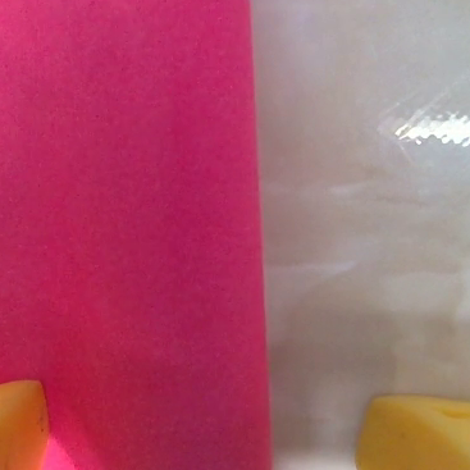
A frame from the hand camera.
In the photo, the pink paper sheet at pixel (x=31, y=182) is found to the left of the gripper.
